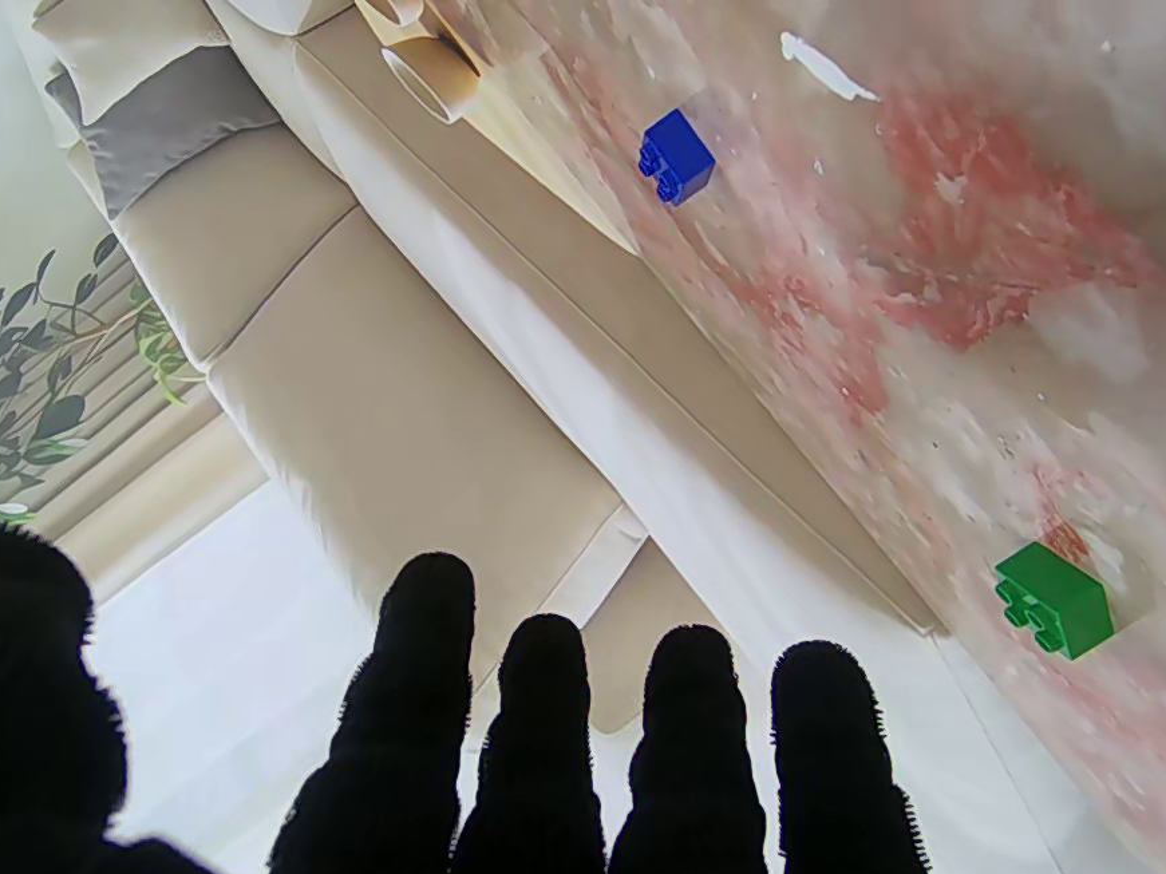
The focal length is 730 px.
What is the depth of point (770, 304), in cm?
39.8
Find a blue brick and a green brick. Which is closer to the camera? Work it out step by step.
Blue brick: pixel (678, 157), depth: about 34.4 cm
Green brick: pixel (1052, 596), depth: about 27.9 cm
Depths: 27.9 < 34.4
Closer: green brick
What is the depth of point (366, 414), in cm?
62.4
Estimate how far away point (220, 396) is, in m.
0.647
